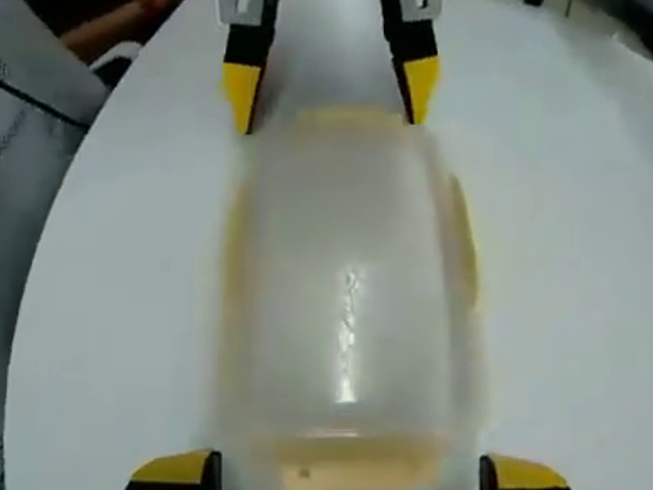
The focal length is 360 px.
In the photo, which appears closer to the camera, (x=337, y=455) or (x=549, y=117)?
(x=337, y=455)

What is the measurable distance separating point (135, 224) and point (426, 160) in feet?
0.550

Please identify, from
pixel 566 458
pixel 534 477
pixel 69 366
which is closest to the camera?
pixel 534 477

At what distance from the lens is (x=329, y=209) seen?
0.179 metres

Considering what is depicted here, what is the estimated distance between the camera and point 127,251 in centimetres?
17.0

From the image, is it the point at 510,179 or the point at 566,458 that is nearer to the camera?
the point at 566,458

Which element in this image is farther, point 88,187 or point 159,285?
point 88,187

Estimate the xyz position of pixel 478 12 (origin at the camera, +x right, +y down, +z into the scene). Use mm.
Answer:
(170, -284, 328)

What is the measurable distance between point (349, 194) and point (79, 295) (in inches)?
6.12

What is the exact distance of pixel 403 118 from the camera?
0.215 m

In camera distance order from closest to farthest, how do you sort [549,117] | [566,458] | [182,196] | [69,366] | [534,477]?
[534,477] → [566,458] → [69,366] → [182,196] → [549,117]

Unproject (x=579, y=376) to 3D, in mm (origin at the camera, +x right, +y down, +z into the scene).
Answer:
(128, 61, 137)

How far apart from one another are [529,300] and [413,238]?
68mm

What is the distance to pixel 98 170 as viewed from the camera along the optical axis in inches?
7.91

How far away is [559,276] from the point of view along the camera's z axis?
0.536 feet

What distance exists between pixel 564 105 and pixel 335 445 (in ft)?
1.031

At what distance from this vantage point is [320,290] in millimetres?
158

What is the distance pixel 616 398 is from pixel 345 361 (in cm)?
15.1

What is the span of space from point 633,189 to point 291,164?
10.23 inches

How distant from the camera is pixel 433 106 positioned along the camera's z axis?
0.734 feet

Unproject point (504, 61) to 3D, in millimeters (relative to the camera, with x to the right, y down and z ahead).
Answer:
(158, -177, 268)

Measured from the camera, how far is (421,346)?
5.75 inches

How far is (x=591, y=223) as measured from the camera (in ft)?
0.600
